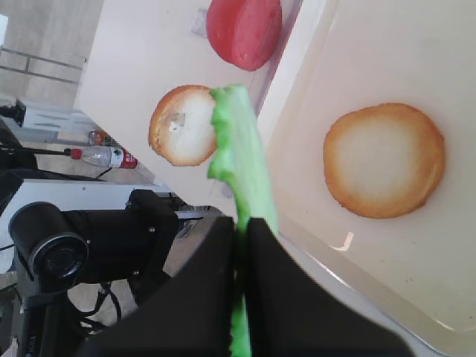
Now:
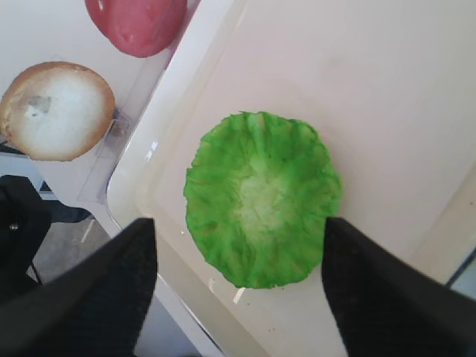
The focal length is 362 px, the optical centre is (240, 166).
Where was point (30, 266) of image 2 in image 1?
[164, 263]
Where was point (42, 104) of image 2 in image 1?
[180, 119]
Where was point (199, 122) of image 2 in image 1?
[305, 115]
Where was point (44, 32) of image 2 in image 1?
[155, 69]
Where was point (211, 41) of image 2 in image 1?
[307, 47]
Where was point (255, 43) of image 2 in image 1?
[348, 41]
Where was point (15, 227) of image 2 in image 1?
[153, 229]
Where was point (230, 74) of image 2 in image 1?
[328, 71]
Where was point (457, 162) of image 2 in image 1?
out of view
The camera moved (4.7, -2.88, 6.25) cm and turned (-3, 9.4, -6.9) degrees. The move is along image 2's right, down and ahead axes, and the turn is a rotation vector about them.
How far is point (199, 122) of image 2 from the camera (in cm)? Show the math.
In image 1: (305, 115)
Lens distortion: small
With the camera's turn undone = (305, 115) rotated by (3, -9.4, 6.9) degrees = (252, 101)
Disparity in x = 252 − 199 = 53 px
Pixels from centre = 252 − 240 = 12 px
Depth = (focal length × move right − pixels from centre × move ahead) / disparity = (362 × 4.7 − 12 × 6.25) / 53 = (1701.4 − 75) / 53 = 1626.4 / 53 = 30.7 cm
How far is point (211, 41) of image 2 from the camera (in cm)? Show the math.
In image 1: (307, 47)
Lens distortion: small
With the camera's turn undone = (307, 47) rotated by (3, -9.4, 6.9) degrees = (262, 34)
Disparity in x = 262 − 211 = 51 px
Pixels from centre = 262 − 240 = 22 px
Depth = (focal length × move right − pixels from centre × move ahead) / disparity = (362 × 4.7 − 22 × 6.25) / 51 = (1701.4 − 137.5) / 51 = 1563.9 / 51 = 30.7 cm
